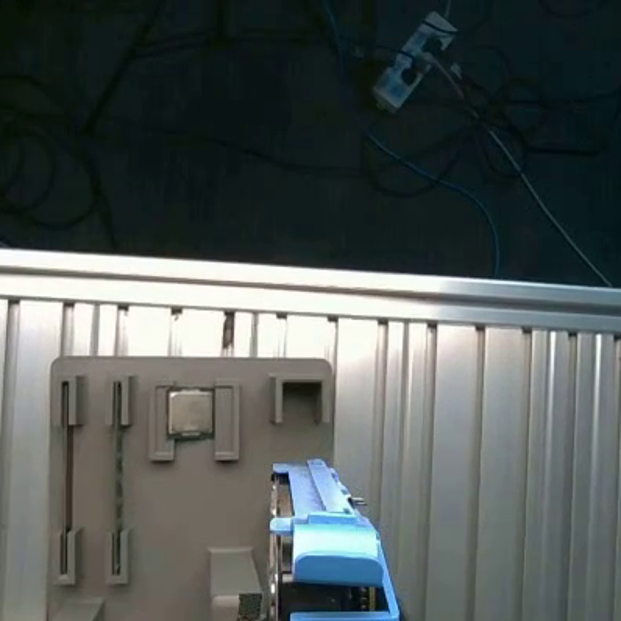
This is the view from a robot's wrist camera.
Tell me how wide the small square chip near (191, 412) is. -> ~0.033 meters.
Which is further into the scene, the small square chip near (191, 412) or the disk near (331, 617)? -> The small square chip.
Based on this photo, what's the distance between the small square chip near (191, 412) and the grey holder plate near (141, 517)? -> ~0.085 meters.
